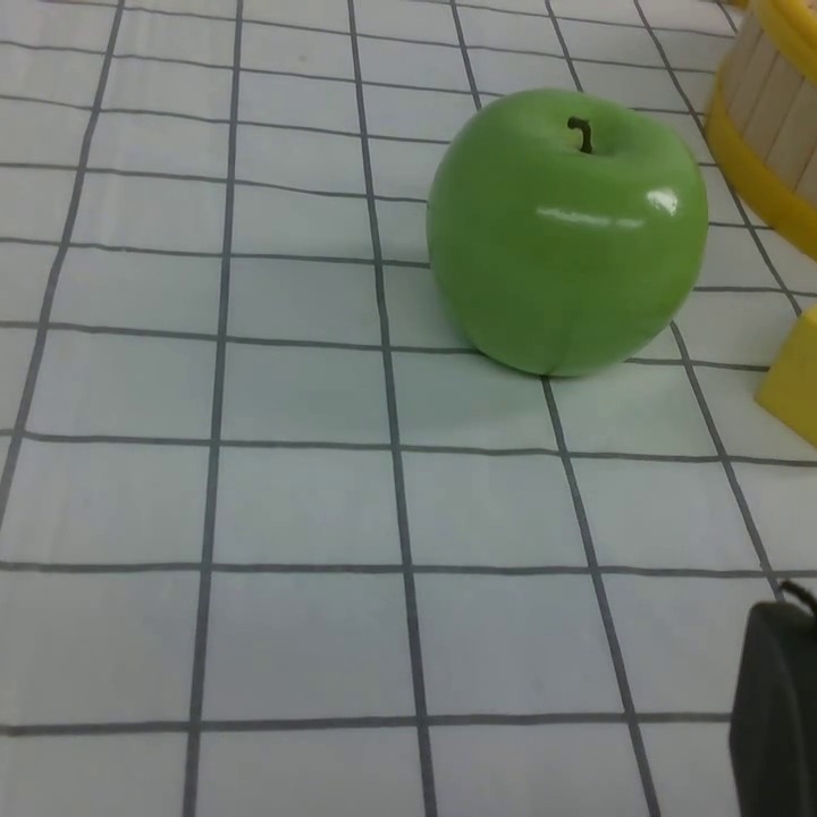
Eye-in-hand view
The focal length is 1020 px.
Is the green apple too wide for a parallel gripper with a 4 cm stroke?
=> yes
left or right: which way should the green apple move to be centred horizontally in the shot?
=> left
